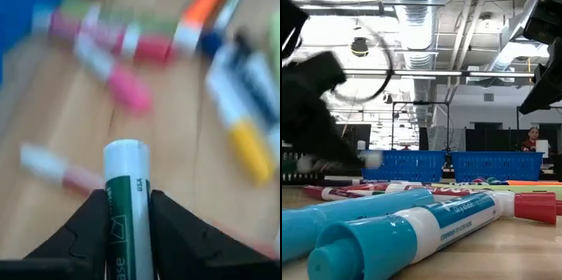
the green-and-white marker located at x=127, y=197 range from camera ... 4in
